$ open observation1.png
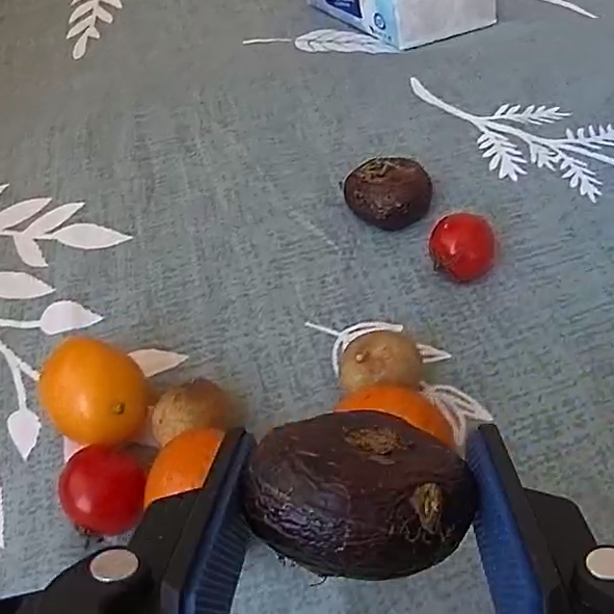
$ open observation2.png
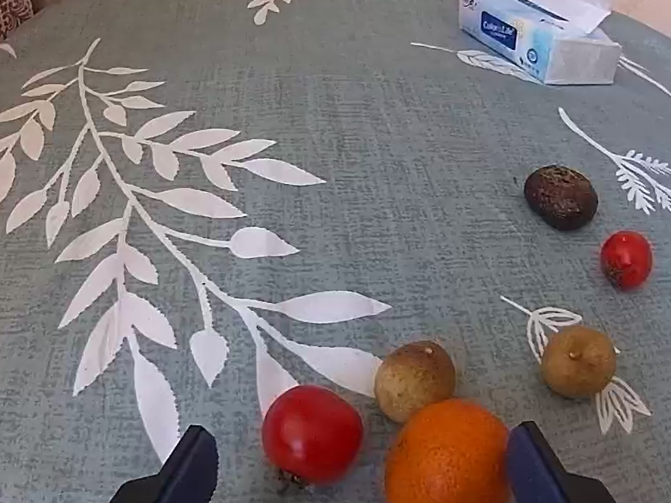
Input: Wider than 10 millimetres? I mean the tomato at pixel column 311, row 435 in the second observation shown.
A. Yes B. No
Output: A
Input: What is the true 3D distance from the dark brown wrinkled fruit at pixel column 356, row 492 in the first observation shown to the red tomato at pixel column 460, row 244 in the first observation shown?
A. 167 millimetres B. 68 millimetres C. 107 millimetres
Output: A
